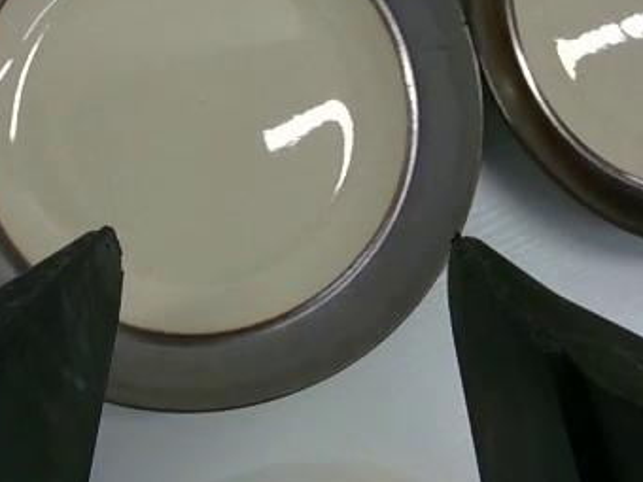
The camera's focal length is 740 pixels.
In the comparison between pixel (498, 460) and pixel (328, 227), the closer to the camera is pixel (498, 460).
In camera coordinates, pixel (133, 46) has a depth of 294 mm.
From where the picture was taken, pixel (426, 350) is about 317 mm away.
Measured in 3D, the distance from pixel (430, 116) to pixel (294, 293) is 93 mm.
